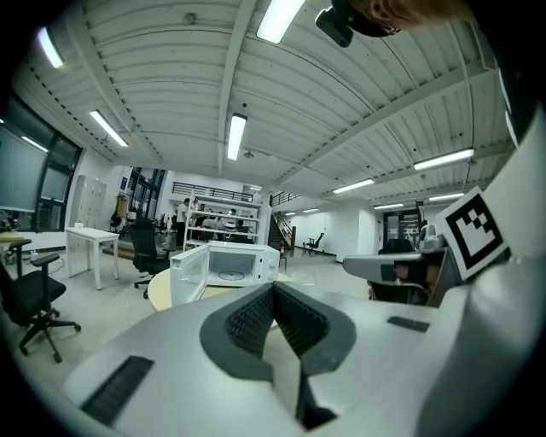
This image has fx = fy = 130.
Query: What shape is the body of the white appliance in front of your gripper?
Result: It is a rectangular box.
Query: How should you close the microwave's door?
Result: Push it gently along its hinge's swing.
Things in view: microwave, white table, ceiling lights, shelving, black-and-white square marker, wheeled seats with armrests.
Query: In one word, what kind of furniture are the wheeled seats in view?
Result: Chairs
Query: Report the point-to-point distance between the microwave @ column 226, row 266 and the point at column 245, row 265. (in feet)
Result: 0.5 feet
